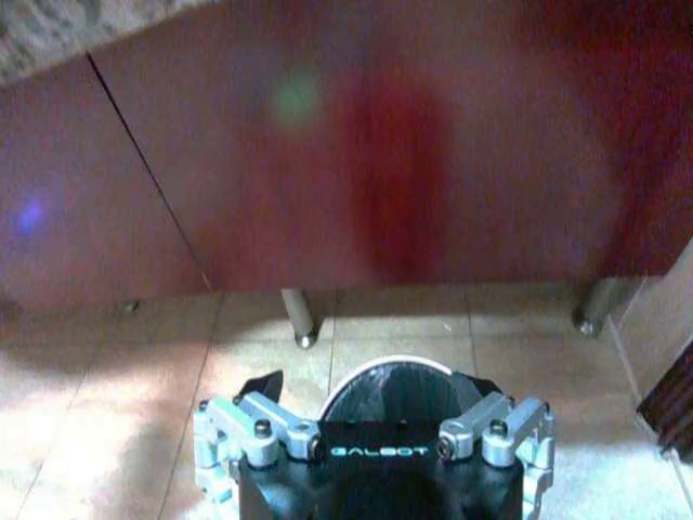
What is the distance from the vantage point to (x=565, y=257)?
54.1 centimetres

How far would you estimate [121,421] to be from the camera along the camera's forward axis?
30.78 inches

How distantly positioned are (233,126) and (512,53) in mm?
329

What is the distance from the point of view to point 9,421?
0.820 m

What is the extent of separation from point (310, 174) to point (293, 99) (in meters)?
0.086

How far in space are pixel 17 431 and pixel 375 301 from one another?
85.4cm

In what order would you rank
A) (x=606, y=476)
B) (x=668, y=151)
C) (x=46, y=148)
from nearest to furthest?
(x=668, y=151) < (x=46, y=148) < (x=606, y=476)

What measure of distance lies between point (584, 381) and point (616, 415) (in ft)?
0.208

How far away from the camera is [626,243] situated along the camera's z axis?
0.516 meters

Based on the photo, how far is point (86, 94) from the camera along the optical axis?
43.0cm

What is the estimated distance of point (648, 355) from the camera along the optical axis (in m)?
0.610

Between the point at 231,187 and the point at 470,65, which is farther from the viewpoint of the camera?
the point at 231,187

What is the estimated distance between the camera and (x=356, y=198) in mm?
500

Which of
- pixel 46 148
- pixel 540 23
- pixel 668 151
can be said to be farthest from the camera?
pixel 46 148

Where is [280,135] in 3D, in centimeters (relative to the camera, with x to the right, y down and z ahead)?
(-8.8, -12.3, 44.6)

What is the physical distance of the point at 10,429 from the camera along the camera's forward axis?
31.84 inches

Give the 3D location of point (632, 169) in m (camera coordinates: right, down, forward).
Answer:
(0.358, -0.090, 0.442)

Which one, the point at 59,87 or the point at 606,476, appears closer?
the point at 59,87

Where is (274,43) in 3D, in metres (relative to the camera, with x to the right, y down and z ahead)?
(-0.082, -0.179, 0.379)

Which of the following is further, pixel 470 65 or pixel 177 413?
pixel 177 413

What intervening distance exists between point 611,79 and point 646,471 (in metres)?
0.509

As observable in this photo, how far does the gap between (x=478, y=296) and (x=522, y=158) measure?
0.398 m

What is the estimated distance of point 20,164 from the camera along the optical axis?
50.2cm
